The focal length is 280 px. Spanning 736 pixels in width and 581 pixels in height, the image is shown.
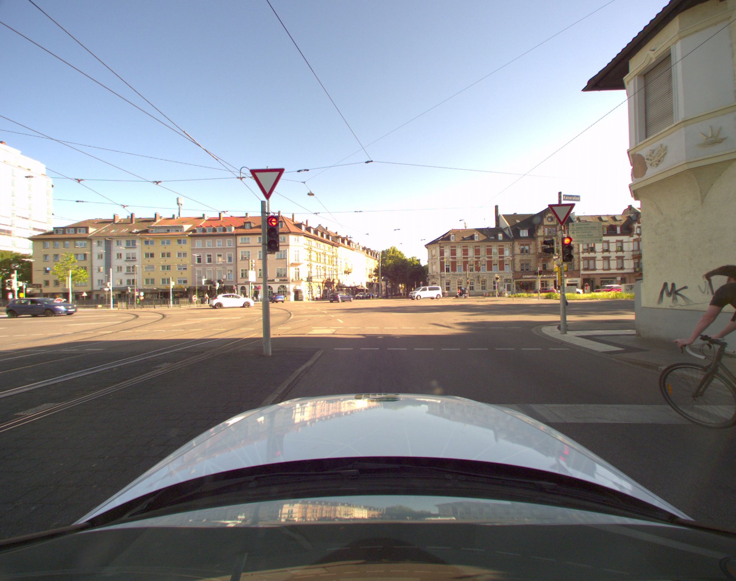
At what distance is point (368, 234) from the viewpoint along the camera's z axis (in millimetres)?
19772

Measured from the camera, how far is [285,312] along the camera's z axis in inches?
779

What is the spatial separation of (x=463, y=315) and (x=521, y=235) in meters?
50.7

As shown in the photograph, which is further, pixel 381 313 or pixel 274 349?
pixel 381 313

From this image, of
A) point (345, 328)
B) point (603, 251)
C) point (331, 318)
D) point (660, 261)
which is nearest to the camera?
point (660, 261)

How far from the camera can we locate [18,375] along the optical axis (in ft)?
16.2

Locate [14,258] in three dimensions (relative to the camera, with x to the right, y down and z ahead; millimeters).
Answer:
(-87804, -7350, 67408)

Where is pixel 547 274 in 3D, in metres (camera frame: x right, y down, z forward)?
(34.74, -2.78, 55.04)

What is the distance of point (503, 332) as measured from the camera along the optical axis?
31.6ft

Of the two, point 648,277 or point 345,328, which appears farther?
point 345,328

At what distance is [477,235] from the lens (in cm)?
5760

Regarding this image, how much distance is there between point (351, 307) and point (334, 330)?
13555mm

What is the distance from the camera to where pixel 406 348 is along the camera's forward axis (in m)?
7.04

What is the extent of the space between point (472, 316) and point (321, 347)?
9815mm

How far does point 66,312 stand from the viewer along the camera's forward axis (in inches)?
884

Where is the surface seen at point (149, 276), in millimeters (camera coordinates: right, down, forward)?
(-47402, -2626, 58460)

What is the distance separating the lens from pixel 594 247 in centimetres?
6095

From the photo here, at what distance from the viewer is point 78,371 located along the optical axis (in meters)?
5.22

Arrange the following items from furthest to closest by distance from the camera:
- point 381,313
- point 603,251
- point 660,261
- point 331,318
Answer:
point 603,251 → point 381,313 → point 331,318 → point 660,261

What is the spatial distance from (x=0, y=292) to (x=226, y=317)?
9823 centimetres

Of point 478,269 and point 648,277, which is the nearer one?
point 648,277

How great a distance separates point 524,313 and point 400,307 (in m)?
9.44

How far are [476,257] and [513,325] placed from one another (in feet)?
163
